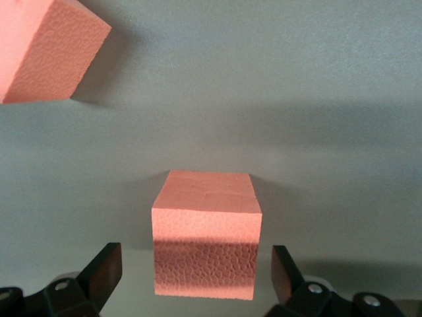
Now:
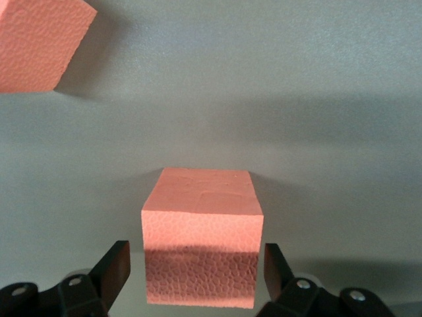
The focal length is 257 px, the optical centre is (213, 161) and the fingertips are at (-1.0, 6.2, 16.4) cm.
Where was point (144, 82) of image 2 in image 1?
[153, 91]
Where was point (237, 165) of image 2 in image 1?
[238, 168]
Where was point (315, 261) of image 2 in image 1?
[313, 259]
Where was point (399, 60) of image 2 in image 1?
[388, 72]
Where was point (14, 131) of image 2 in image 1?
[32, 135]
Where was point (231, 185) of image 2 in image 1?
[232, 186]
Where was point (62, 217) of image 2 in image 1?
[74, 216]
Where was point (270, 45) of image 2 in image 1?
[269, 58]
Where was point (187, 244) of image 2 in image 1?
[193, 239]
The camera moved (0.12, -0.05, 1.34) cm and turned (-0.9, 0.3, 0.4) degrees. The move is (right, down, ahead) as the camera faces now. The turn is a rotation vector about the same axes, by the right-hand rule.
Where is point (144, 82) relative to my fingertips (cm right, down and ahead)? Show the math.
Same point in image 1: (153, 91)
Lens distortion: small
Corrected for the turn = (153, 91) rotated by (0.9, -0.3, -0.4) degrees = (151, 87)
Shift in x = 151 - 144 = 7 px, too small to triangulate
Depth ~ 16.4 cm
Right of the camera = (x - centre x) * depth / focal length = (144 - 213) * 16.4 / 257 = -4.4 cm
Down from the camera = (y - centre y) * depth / focal length = (82 - 161) * 16.4 / 257 = -5.0 cm
From the fingertips = (right, down, depth) - fingertips = (-4.4, -5.0, 16.4) - (-1.0, 6.2, 16.4) = (-3.4, -11.2, 0.0) cm
Between the fingers? no
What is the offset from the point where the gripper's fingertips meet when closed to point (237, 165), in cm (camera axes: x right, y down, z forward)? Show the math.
Same point in image 1: (238, 168)
Lens distortion: small
Corrected for the turn = (238, 168) rotated by (0.9, -0.3, -0.4) degrees = (237, 164)
Shift in y = 164 - 165 = -1 px, too small to triangulate
Depth ~ 17.9 cm
Right of the camera = (x - centre x) * depth / focal length = (237 - 213) * 17.9 / 257 = 1.7 cm
Down from the camera = (y - centre y) * depth / focal length = (165 - 161) * 17.9 / 257 = 0.3 cm
From the fingertips = (right, down, depth) - fingertips = (1.7, 0.3, 17.9) - (-1.0, 6.2, 16.4) = (2.7, -5.9, 1.5) cm
Between the fingers? no
